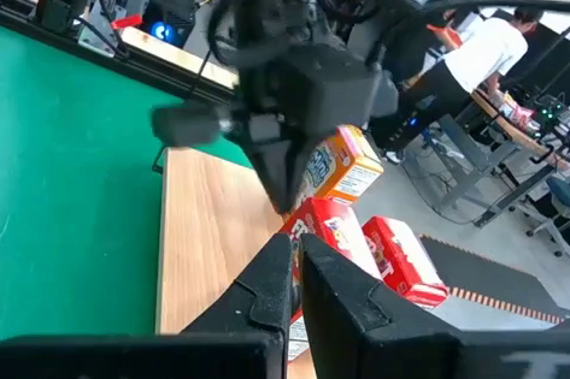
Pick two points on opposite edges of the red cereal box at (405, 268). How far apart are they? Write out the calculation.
Physical size: about 7.9 cm
Endpoints: (375, 217), (429, 308)
Apparent size = sqrt((429 - 375)^2 + (308 - 217)^2) = 106 px
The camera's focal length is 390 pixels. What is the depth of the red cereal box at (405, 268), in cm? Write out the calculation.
Distance from the camera = focal length * physical size / apparent size = 390 * 7.9 / 106 = 29.1 cm
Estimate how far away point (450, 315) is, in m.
2.181
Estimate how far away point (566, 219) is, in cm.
378.1
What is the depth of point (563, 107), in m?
3.037
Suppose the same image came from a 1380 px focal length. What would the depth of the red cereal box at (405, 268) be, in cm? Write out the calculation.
Distance from the camera = focal length * physical size / apparent size = 1380 * 7.9 / 106 = 102.8 cm
